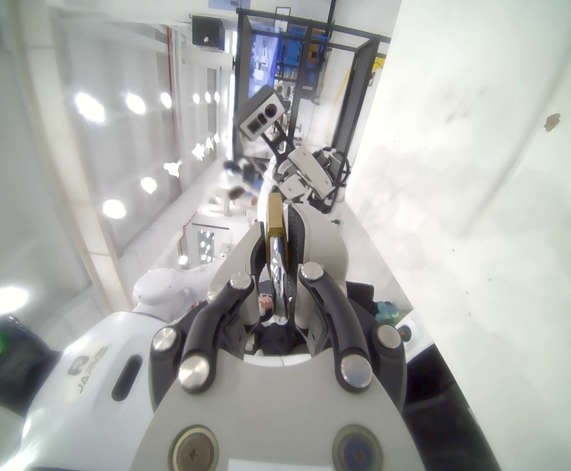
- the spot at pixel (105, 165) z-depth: 3.6 m
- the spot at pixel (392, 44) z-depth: 0.4 m
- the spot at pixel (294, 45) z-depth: 3.5 m
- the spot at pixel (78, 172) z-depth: 3.1 m
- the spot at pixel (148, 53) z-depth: 3.7 m
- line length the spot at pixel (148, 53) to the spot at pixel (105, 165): 2.2 m
